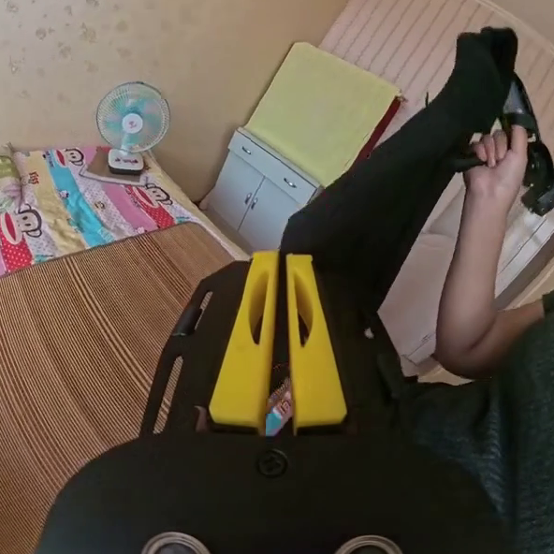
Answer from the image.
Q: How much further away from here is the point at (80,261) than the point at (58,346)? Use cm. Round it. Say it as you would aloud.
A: nineteen centimetres
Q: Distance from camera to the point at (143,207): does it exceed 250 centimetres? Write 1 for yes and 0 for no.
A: 0
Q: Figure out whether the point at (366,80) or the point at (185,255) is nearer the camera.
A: the point at (185,255)
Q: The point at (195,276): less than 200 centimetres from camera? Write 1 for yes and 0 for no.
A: 1
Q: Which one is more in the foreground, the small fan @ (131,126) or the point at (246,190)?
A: the small fan @ (131,126)
